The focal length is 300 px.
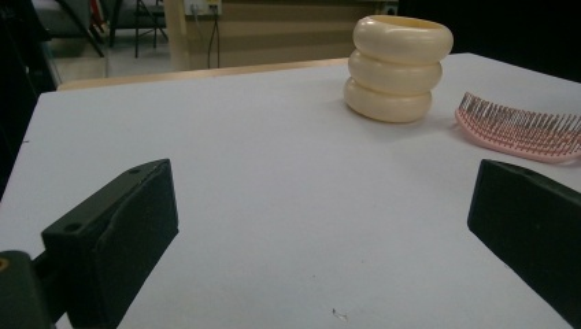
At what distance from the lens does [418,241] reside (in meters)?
0.19

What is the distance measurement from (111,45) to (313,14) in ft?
7.93

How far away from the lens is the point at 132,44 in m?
3.10

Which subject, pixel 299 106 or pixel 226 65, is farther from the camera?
pixel 226 65

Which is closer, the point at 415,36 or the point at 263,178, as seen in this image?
the point at 263,178

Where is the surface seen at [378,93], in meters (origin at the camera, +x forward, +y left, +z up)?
(0.322, -0.096, 0.077)

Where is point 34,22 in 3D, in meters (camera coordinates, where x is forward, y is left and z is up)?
(1.083, 0.935, 0.521)

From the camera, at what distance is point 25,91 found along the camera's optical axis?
1.06m

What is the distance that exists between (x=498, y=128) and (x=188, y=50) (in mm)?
1457

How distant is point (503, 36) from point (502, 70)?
66.5 centimetres

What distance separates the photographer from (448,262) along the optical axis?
0.597 ft

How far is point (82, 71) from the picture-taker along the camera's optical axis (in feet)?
7.74

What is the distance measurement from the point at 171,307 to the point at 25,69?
1.32 m

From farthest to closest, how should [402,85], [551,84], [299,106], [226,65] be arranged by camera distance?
1. [226,65]
2. [551,84]
3. [299,106]
4. [402,85]

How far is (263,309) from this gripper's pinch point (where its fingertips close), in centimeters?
8.4

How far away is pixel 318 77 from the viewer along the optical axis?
45.9 centimetres

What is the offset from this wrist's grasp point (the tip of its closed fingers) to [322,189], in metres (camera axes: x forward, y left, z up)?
(0.122, -0.015, -0.018)

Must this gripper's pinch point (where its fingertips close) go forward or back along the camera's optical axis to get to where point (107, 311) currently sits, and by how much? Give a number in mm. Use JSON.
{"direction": "back", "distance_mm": 52}

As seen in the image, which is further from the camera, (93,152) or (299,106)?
(299,106)

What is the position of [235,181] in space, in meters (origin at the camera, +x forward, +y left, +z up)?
(0.234, 0.043, -0.013)

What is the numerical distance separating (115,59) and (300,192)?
3032 millimetres

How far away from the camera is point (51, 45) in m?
2.92

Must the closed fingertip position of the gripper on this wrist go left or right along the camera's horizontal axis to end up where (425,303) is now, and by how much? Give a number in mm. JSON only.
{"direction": "right", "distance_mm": 62}

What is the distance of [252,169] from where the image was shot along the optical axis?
249 mm

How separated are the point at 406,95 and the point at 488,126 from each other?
3.82 inches

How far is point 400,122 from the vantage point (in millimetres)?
334

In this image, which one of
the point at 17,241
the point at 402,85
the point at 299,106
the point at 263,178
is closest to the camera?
the point at 17,241
